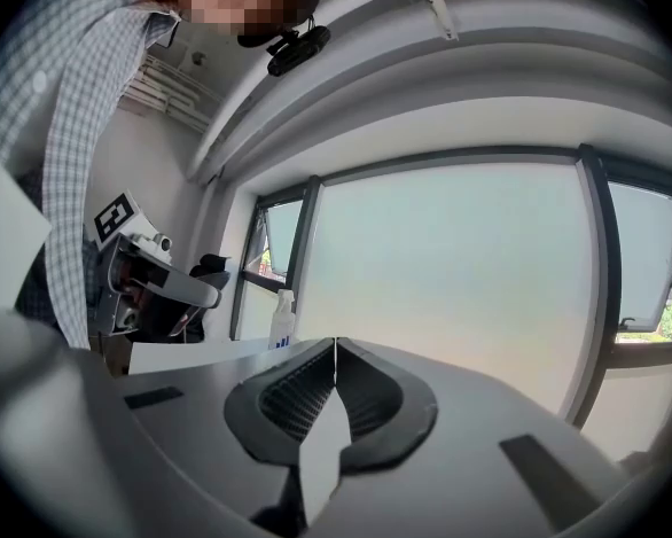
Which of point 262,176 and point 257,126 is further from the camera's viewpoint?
point 262,176

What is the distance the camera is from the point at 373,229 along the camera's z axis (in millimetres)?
962

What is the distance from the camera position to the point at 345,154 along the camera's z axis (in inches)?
35.19

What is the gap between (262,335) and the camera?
150.9 cm

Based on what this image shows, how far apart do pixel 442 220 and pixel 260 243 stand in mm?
1709

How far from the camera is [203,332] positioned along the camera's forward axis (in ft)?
3.659

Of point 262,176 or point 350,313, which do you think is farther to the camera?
point 262,176

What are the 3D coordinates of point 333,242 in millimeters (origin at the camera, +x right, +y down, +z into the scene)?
(-19, -173, 1126)

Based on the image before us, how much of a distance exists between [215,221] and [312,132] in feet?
5.551

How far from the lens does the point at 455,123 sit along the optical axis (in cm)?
49.9

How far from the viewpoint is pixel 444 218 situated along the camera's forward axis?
0.733m

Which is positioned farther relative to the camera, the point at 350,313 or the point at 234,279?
the point at 234,279

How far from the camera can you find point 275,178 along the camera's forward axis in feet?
4.287

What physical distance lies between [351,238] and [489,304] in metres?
0.793

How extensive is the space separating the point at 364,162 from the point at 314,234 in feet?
1.950

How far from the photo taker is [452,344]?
65.0 centimetres

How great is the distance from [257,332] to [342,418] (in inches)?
58.61

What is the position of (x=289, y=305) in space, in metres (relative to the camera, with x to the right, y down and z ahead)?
(-0.121, 0.097, 0.444)

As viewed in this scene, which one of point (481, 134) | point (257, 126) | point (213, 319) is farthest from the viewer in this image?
point (213, 319)

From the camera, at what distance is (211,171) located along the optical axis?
1555 millimetres

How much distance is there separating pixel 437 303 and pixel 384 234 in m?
0.444

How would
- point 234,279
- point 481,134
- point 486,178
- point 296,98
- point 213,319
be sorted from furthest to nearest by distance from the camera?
point 234,279
point 213,319
point 296,98
point 486,178
point 481,134

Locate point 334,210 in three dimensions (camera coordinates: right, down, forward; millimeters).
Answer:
(-13, -405, 1160)
